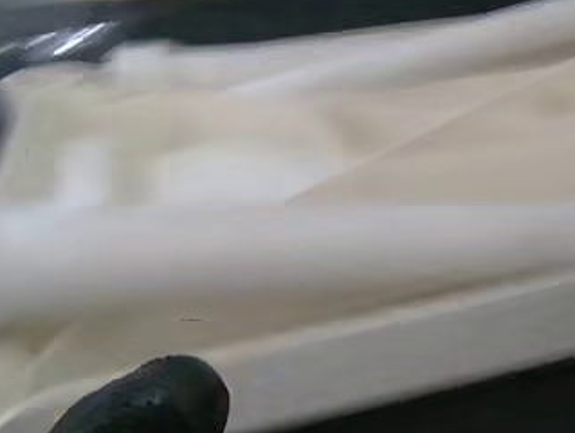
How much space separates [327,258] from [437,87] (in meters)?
0.248

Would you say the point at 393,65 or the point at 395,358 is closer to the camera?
the point at 395,358

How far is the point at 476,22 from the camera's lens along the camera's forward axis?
507 mm

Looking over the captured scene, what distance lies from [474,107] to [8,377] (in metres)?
0.293

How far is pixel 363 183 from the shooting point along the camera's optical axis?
34.8cm

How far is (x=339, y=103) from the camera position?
0.452 m

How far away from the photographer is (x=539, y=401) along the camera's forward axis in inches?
9.70

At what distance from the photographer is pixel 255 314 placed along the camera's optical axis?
0.869 ft

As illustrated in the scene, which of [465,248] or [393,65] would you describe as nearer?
[465,248]

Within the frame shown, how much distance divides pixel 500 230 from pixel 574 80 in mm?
245

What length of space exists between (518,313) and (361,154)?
15.3 cm

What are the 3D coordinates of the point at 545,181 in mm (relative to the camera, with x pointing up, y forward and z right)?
(18, 355, 128)

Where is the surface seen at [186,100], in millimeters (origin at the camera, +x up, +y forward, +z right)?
(73, 498, -62)

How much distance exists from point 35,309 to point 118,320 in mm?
25

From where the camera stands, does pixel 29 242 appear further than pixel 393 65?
No

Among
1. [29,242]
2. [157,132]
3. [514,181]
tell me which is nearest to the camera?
[29,242]

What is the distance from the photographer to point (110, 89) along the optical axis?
0.521 metres

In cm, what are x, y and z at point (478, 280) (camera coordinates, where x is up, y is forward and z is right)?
(-2.3, 26.3, 7.0)

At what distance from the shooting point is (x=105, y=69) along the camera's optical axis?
54.4 cm

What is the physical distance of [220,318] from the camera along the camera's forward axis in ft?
0.866

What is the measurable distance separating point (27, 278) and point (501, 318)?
156 millimetres

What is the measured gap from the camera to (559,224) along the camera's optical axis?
26.5 cm

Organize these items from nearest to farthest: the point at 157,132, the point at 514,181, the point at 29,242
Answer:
1. the point at 29,242
2. the point at 514,181
3. the point at 157,132
